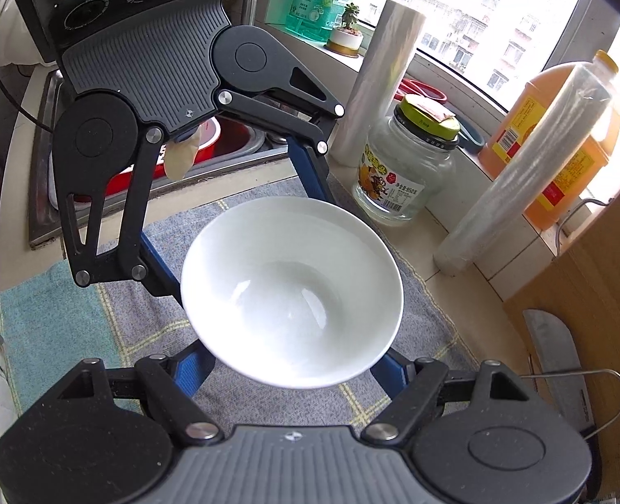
Range to the point at (351, 37) in cm?
about 45.4 centimeters

Range to the sink @ (222, 142) in cm?
about 41.1 centimeters

Range to the orange jug @ (528, 108) in cm?
about 26.5 centimeters

Range to the plain white bowl @ (291, 294) in cm?
about 16.7 centimeters

